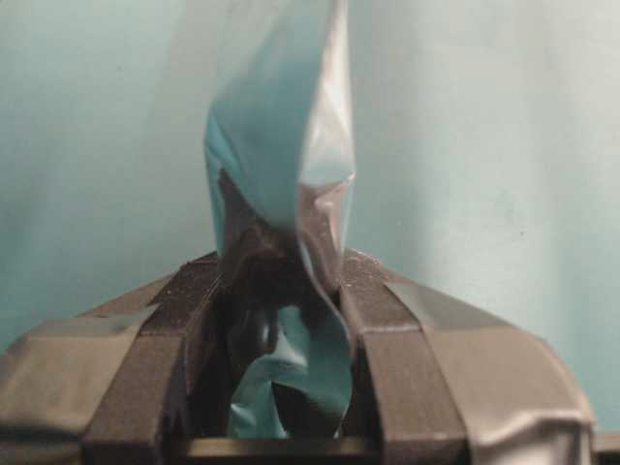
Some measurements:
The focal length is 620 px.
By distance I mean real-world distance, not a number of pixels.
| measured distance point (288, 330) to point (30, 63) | 0.123 m |
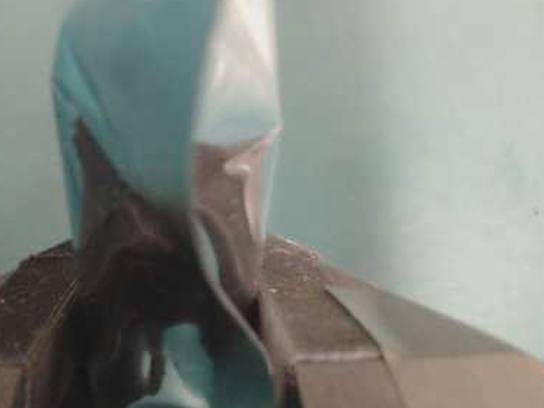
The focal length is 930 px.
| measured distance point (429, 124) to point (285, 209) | 0.037 m |
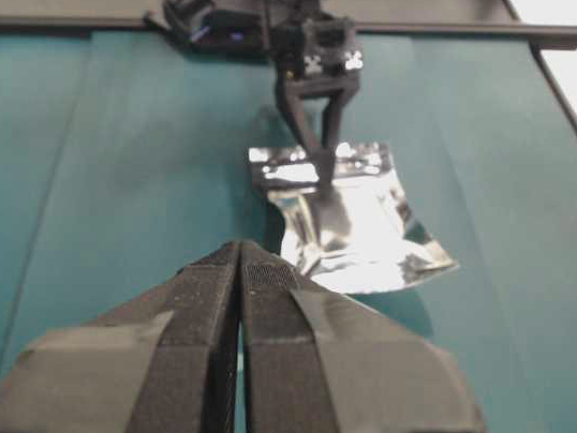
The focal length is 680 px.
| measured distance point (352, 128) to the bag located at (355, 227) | 0.123 m |
